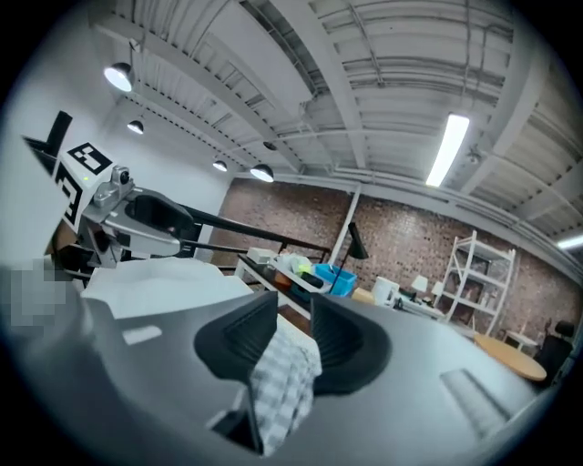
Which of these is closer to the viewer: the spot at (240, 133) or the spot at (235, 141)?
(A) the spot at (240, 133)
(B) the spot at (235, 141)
A
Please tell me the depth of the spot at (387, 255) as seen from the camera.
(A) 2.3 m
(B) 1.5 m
A
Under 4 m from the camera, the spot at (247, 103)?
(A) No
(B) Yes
B
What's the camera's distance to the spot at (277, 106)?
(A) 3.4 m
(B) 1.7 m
B
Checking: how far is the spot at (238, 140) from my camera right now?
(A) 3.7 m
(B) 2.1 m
A
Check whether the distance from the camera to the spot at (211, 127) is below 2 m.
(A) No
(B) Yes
A
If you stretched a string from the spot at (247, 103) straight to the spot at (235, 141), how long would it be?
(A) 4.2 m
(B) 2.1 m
B
